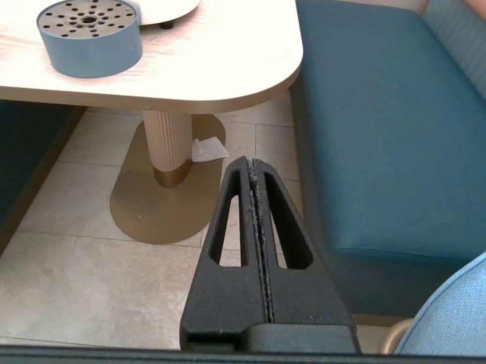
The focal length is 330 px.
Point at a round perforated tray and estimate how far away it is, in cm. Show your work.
Location: (82, 19)
Edge pixels: (38, 19), (135, 19)
Apparent size = 135 - 38 = 97 px
True size ≈ 11.7 cm
Depth = focal length · true size / apparent size = 330 · 11.7 / 97 = 39.8 cm
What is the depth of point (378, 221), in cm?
62.7
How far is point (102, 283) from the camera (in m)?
0.99
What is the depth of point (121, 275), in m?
1.01
